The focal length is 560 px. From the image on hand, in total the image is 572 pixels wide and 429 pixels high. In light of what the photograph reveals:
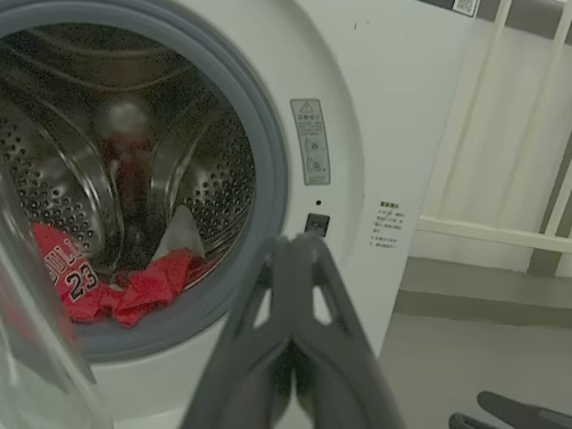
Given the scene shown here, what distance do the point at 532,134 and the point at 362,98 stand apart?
1.190m

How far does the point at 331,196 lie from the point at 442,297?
3.380 ft

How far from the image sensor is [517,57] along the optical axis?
1.432 m

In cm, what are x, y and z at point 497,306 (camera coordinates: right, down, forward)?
(57.0, 24.7, 148.2)

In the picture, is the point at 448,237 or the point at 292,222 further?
the point at 448,237

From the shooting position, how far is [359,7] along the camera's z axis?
0.442m

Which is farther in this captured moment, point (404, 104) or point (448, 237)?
point (448, 237)

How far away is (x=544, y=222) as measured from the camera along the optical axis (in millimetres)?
1597

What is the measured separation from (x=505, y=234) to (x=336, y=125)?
1204 millimetres

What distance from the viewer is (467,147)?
1.462 meters

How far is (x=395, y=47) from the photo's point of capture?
45.3 cm

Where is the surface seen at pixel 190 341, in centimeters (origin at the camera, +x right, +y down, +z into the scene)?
(-8.9, 11.9, 53.3)

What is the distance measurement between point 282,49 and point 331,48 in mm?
42

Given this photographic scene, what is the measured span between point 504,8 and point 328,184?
1119 mm

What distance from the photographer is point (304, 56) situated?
46.6cm

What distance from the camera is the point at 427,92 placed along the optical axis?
46.5 cm

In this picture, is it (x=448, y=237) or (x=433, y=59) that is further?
(x=448, y=237)

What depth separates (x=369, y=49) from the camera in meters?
0.453

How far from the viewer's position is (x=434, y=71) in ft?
1.509

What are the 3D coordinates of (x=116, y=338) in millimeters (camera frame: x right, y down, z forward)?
(-154, 113, 522)

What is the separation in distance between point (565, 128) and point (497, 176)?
0.800 feet
